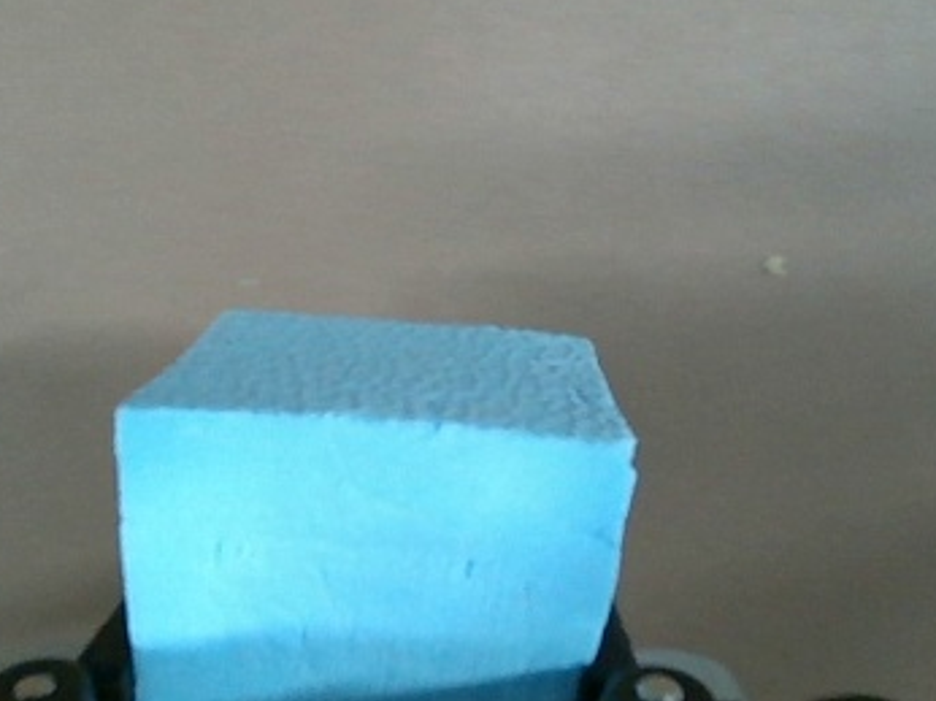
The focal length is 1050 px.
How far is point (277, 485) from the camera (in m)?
0.108
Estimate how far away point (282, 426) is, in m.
0.106
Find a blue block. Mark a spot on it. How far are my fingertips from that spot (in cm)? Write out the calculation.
Where the fingertips would meet: at (378, 635), depth ≈ 16.4 cm
Blue block: at (377, 510), depth ≈ 10.9 cm
Ahead = object depth - fingertip depth = 10.9 - 16.4 = -5.5 cm
Right of the fingertips ≈ 0.3 cm
Down from the fingertips ≈ -3.4 cm
Straight-line distance = sqrt(ahead^2 + right^2 + down^2) = sqrt((-5.5)^2 + 0.3^2 + (-3.4)^2) = 6.5 cm
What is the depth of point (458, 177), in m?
0.281
